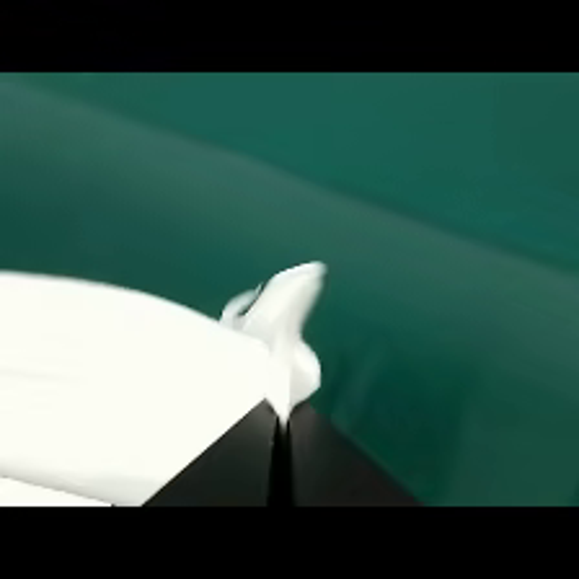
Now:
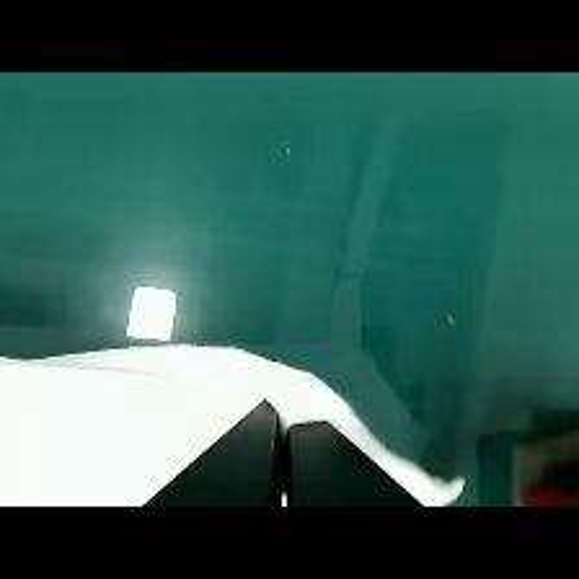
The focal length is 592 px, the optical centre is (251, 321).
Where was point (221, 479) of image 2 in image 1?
on the gripper
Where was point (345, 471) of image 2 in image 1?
on the gripper
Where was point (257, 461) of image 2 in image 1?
on the gripper
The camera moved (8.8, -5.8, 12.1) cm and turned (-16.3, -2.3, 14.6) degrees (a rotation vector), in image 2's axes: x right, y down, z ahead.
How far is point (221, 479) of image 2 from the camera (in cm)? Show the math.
In image 1: it moves with the camera, so can't triangulate
Depth by eye ≈ 11.2 cm
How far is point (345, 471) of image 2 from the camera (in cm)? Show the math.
In image 1: it moves with the camera, so can't triangulate
Depth by eye ≈ 11.5 cm
